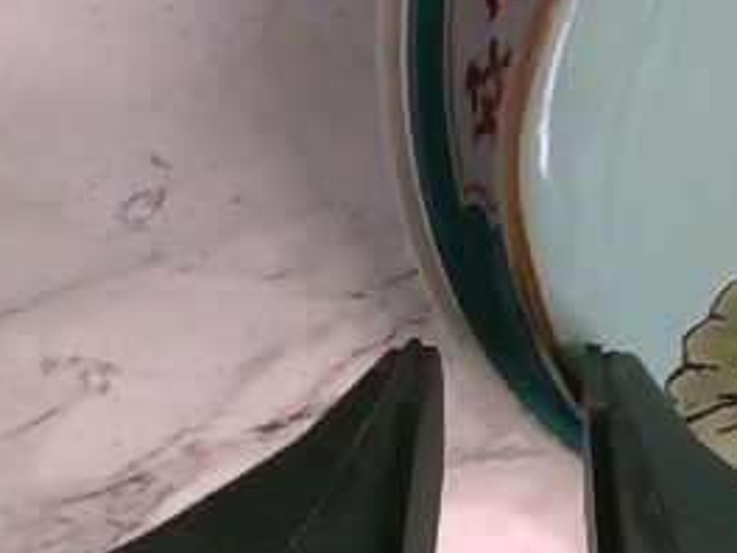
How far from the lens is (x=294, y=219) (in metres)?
0.186

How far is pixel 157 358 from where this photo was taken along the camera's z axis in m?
0.191

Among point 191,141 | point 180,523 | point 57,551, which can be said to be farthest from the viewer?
point 57,551

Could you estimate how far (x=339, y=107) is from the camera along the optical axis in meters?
0.178

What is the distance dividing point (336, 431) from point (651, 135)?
61 mm

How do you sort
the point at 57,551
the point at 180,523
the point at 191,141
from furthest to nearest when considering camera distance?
1. the point at 57,551
2. the point at 191,141
3. the point at 180,523

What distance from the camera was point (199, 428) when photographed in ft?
0.654

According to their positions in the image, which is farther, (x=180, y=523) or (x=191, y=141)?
(x=191, y=141)

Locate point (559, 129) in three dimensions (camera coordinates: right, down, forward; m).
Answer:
(0.025, -0.019, 0.140)

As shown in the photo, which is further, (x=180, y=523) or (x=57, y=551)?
(x=57, y=551)

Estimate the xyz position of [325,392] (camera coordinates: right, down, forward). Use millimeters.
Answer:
(-7, 21, 204)

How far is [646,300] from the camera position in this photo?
0.156 m

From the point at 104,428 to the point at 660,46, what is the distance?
0.113 m

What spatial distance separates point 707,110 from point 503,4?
3.1 cm

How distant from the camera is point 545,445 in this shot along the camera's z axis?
0.225m

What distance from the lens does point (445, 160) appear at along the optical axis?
14.9 centimetres

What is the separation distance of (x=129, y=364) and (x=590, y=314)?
0.079 meters

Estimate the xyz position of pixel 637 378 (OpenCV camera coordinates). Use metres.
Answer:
(0.031, 0.012, 0.124)

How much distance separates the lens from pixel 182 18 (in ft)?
0.543

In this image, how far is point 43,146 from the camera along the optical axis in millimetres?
169

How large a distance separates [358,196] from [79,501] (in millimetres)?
71

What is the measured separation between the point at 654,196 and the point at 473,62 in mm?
31
